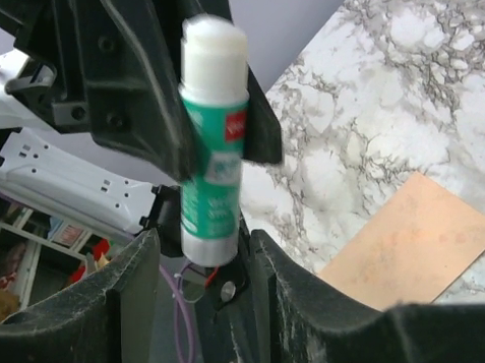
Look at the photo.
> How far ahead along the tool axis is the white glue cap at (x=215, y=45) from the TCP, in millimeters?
~8 mm.
